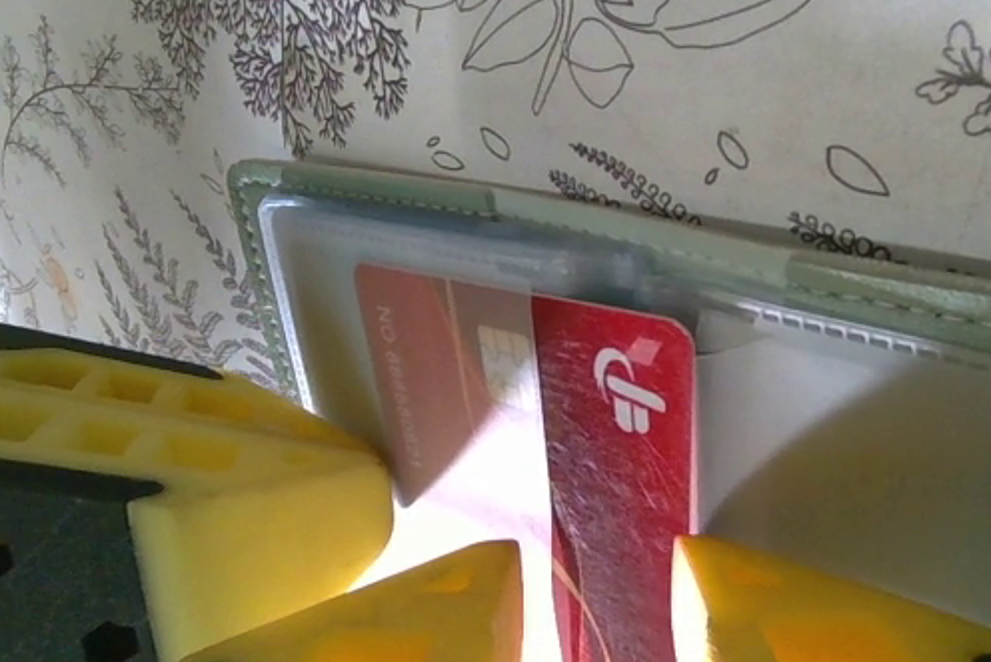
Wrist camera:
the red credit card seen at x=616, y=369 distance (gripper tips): 0.025 m
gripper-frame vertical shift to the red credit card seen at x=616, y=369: 0.024 m up
